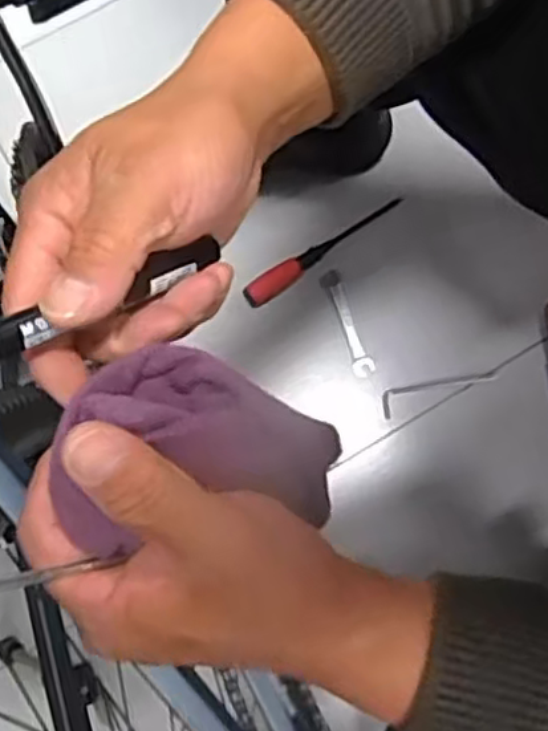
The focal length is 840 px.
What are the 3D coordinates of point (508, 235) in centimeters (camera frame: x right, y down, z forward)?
(25.6, -14.2, 91.4)

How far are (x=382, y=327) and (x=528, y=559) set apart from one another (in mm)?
277

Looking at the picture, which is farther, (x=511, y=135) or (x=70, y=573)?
(x=511, y=135)

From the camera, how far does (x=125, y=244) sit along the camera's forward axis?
293 millimetres

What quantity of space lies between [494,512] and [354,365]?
0.204 metres

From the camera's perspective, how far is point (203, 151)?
1.005ft

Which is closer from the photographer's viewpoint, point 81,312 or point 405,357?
point 81,312

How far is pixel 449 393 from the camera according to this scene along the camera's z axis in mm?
878

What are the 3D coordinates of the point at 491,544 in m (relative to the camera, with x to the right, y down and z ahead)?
(0.215, 0.176, 0.836)

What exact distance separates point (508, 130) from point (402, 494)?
435mm

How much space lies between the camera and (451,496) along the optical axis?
0.848 meters

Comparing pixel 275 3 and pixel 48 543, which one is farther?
pixel 275 3

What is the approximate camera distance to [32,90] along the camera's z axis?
58.4cm

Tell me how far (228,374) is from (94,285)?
6.0 cm

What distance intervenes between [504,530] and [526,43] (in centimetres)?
50.8

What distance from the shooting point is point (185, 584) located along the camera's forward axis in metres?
0.277

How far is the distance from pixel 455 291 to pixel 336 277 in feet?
0.425

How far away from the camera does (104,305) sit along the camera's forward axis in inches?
11.56

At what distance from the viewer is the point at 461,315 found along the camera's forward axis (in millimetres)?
904

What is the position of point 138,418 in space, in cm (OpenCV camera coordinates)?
(-4.6, 1.8, 28.9)

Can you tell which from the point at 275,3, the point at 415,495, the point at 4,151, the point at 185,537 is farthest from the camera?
the point at 4,151

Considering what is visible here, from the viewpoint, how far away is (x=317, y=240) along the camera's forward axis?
3.011 ft

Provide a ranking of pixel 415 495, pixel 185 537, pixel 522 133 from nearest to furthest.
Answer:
pixel 185 537 → pixel 522 133 → pixel 415 495
